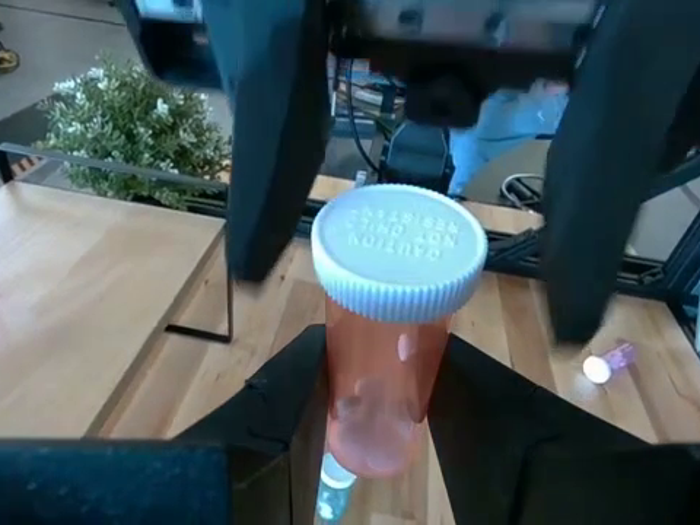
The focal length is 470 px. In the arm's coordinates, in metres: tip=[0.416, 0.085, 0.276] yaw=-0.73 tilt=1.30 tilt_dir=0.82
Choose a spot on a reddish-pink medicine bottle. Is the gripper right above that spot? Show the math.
Reddish-pink medicine bottle: pixel (384, 350)
Spot straight below the gripper: (383, 348)
Error right in the image ≈ -0.004 m
Error up in the image ≈ -0.022 m
Image right, in the arm's axes = (cos(yaw), sin(yaw)) = (cos(-0.73), sin(-0.73)) = (0.745, -0.667)
Image up, in the arm's axes = (-sin(yaw), cos(yaw)) = (0.667, 0.745)
Move = error right × image right + error up × image up = -0.004 × (0.745, -0.667) + (-0.022) × (0.667, 0.745) = (-0.018, -0.014) m
New position = tip + move = (0.416, 0.085) + (-0.018, -0.014) = (0.398, 0.071) m
Distance to move = √((-0.018)² + (-0.014)²) = 0.023 m
Lined up (within 0.02 m)? 0.023 ≥ 0.02, so no
